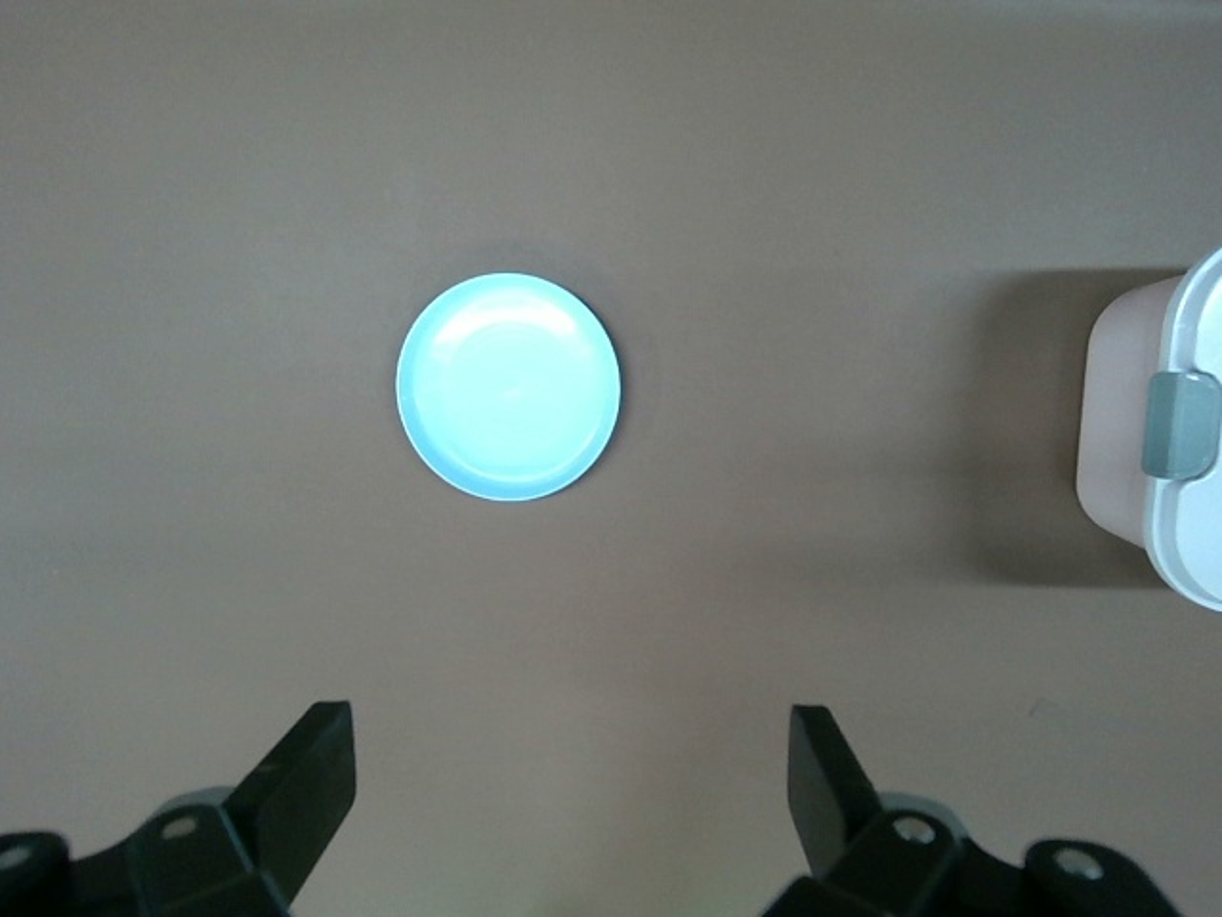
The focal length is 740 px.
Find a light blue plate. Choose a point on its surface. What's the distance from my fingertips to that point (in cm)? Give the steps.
Where the fingertips would meet: at (570, 746), depth ≈ 16.4 cm
Light blue plate: at (506, 386), depth ≈ 61.7 cm
Ahead = object depth − fingertip depth = 61.7 − 16.4 = 45.3 cm
Right of the fingertips ≈ -8.1 cm
Down from the fingertips ≈ -12.9 cm
Straight-line distance = √(ahead² + right² + down²) = √(45.3² + (-8.1)² + (-12.9)²) = 47.8 cm
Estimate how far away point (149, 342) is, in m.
0.637
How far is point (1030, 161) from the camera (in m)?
0.571
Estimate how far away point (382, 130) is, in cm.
59.9
